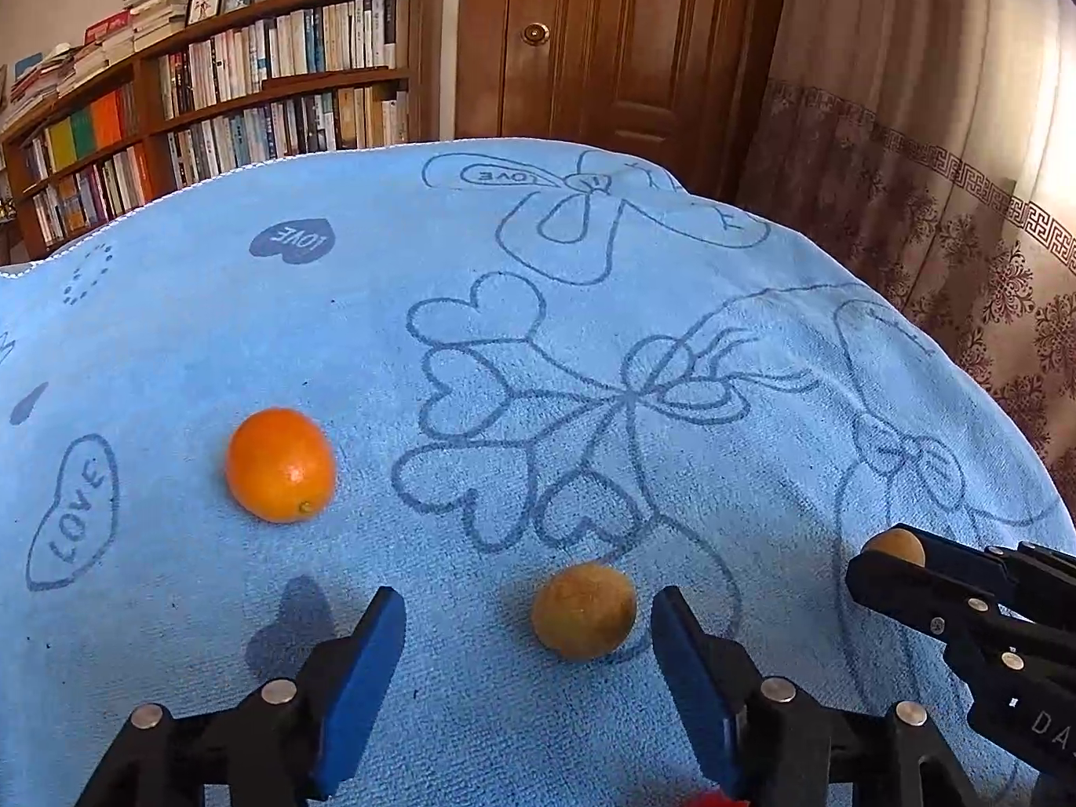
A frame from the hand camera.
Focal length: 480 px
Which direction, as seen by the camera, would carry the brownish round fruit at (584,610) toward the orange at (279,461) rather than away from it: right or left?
Left
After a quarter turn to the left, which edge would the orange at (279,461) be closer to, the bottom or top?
Bottom
